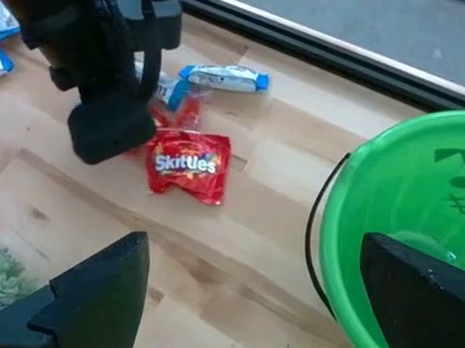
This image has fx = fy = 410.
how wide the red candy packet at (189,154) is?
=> Roughly 7.7 centimeters
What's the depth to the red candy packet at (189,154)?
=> Roughly 38.1 centimeters
